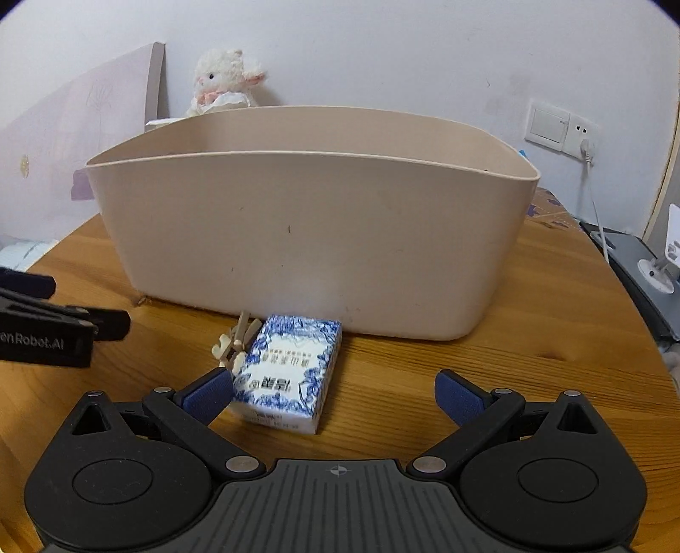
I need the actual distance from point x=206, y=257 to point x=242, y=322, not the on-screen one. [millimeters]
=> Approx. 45 millimeters.
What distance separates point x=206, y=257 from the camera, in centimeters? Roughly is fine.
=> Approx. 17 centimeters.
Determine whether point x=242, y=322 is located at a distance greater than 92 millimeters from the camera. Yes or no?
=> Yes.
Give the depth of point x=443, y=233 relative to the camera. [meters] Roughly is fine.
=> Approx. 0.14 meters.
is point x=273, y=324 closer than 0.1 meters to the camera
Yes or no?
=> No.
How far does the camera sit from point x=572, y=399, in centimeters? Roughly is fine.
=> Approx. 8 centimeters.
